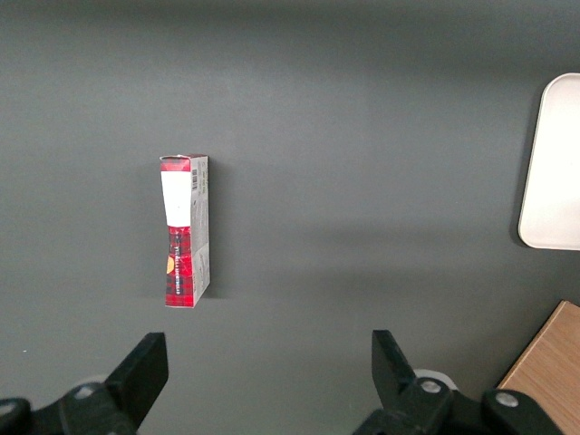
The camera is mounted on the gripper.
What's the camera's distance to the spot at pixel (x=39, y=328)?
about 56.9 cm
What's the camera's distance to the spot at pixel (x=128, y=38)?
about 48.2 cm
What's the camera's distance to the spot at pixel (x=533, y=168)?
about 52.1 cm
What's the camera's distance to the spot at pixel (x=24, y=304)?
about 56.0 cm
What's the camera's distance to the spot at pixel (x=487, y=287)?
about 56.2 cm
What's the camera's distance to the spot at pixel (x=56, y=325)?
about 56.9 cm
